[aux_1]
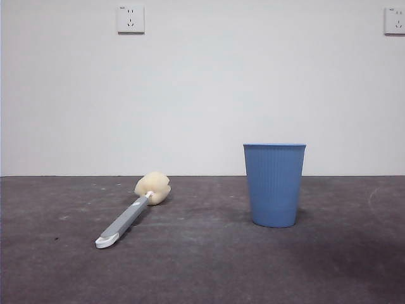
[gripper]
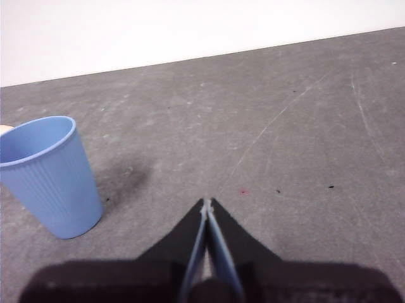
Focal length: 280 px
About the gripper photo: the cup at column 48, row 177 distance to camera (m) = 0.232
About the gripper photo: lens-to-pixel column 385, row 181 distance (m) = 0.278
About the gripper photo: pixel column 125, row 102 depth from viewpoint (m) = 0.566
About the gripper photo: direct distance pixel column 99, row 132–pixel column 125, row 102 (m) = 0.112
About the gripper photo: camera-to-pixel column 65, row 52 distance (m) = 0.750
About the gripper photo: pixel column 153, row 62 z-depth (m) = 0.744
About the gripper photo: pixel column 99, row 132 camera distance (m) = 0.477
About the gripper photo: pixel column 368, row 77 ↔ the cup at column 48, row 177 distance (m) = 0.476
